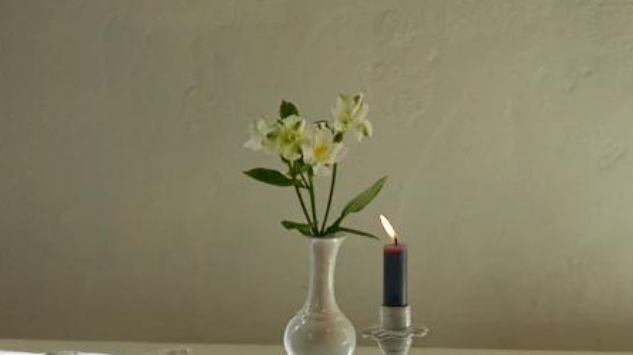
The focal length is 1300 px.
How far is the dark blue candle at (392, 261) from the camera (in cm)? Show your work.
Endpoints: (386, 215), (389, 308)
Physical span ≈ 10.6 cm
Span in the image = √((389 − 386)² + (308 − 215)²) = 93 px
Distance = focal length × physical span ÷ span in the image = 1300 × 10.6 ÷ 93 = 148.2 cm
